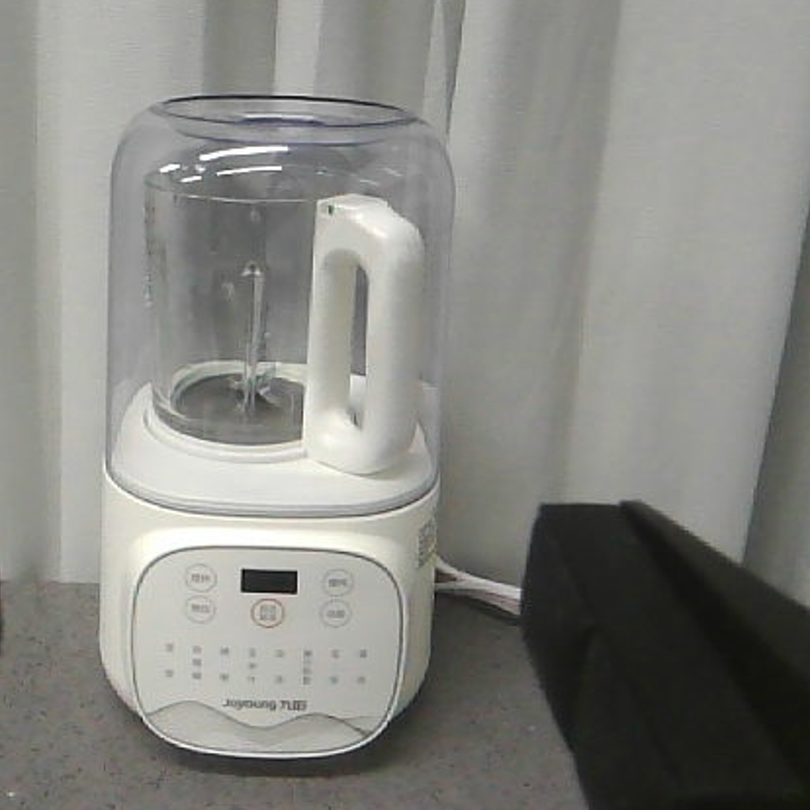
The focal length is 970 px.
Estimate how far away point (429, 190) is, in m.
0.518
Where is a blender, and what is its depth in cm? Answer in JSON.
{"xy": [272, 466], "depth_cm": 53.8}
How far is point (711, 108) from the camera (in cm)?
64.0
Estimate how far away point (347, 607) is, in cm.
51.4
